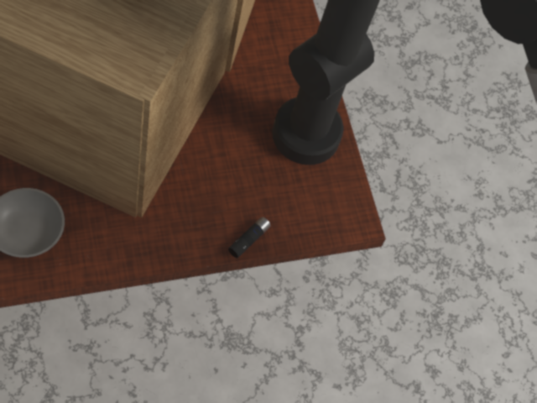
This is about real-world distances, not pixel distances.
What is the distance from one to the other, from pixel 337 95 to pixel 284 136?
123 millimetres

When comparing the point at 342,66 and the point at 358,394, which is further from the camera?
the point at 358,394

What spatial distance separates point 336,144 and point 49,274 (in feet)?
1.399

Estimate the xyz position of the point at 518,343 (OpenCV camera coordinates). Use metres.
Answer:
(0.546, 0.310, 2.300)

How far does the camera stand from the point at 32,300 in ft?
4.432

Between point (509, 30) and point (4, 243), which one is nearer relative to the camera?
point (509, 30)

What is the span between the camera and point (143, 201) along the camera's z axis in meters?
1.365

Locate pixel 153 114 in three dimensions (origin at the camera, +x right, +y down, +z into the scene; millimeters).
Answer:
(-130, -99, 1198)

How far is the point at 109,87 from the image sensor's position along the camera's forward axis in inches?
45.51

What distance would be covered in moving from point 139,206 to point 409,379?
40.71 inches

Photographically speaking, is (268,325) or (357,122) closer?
(268,325)

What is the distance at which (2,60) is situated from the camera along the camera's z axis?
120.4cm

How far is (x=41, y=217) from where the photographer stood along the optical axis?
4.527ft

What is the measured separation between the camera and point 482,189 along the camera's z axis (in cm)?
246.7

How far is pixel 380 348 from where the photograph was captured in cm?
225.0

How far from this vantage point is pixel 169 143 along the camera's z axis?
4.484 ft

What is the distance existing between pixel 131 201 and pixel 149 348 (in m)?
0.868
